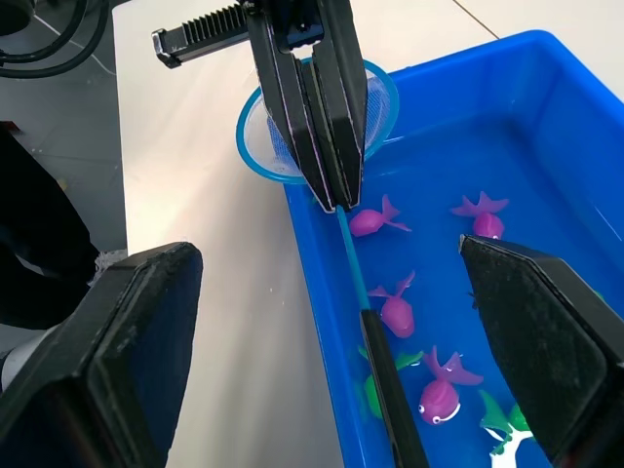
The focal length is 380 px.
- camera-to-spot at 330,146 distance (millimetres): 130
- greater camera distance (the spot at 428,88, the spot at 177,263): spot at 428,88
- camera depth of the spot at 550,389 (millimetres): 65
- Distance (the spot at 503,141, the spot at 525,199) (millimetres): 55
